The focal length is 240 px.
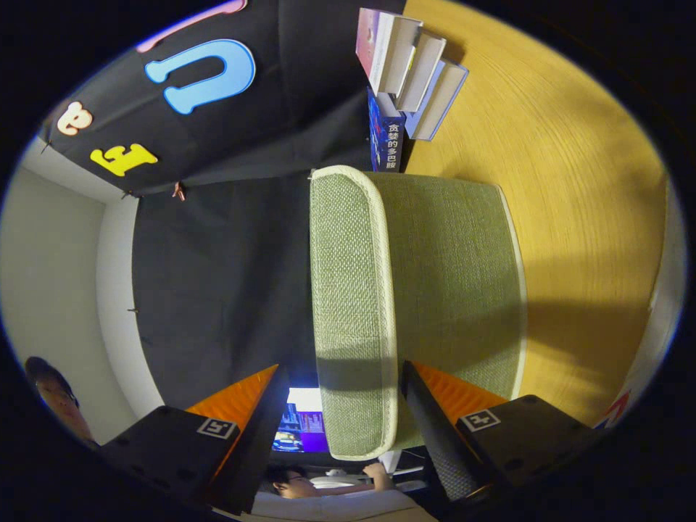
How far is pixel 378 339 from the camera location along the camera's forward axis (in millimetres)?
140

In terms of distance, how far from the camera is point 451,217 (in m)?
0.18

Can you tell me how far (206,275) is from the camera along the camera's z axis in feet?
3.18

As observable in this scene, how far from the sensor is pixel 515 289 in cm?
17.8

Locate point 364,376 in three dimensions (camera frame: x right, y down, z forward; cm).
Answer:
(1.1, 8.6, 13.8)

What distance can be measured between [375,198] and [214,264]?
103.9 centimetres

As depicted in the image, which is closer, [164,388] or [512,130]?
[512,130]

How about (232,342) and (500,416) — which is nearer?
(500,416)

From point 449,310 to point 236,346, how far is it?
3.432ft

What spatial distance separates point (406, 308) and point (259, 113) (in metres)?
0.88

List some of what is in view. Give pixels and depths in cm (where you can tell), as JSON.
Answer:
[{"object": "yellow wood-grain worktop", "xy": [570, 181]}, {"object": "green woven-fabric storage box", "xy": [415, 290], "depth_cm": 16.8}]

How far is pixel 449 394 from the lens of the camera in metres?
0.09

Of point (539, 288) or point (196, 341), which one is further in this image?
point (196, 341)

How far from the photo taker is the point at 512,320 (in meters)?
0.17

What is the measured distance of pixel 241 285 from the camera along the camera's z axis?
96.8cm

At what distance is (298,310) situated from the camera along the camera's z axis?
37.72 inches

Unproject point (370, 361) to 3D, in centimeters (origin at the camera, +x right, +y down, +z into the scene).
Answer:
(1.4, 7.3, 13.9)

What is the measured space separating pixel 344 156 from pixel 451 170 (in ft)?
2.49
